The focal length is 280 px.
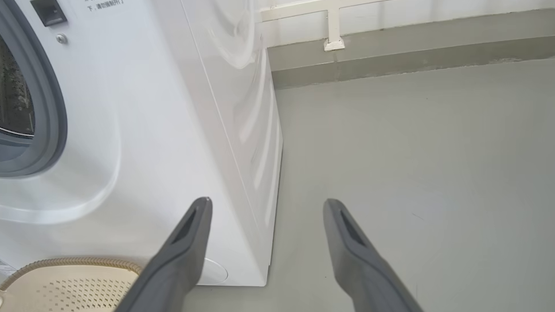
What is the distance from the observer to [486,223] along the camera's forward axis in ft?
1.66

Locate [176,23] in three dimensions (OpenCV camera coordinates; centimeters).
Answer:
(-8.1, -10.7, 22.5)

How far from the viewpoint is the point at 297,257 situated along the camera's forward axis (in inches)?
20.22

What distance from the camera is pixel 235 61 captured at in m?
0.37

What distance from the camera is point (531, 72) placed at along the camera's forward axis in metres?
0.84

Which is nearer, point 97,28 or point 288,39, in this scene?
point 97,28

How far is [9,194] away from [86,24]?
0.33 metres

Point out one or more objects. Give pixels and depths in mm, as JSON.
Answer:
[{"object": "white railing", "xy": [333, 6], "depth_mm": 957}, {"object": "basket", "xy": [47, 309], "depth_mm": 451}]

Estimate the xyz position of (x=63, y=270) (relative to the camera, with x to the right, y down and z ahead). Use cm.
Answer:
(-35.1, 18.9, 43.5)

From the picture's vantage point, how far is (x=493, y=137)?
2.173 ft

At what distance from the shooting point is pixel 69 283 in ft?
1.48

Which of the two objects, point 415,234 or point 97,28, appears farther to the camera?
point 415,234

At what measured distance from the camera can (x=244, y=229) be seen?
14.37 inches

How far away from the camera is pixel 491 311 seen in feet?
1.31

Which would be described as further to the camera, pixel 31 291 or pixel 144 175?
pixel 31 291

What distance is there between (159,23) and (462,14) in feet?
4.09

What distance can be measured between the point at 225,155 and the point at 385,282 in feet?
0.85

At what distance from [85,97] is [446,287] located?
0.54 metres
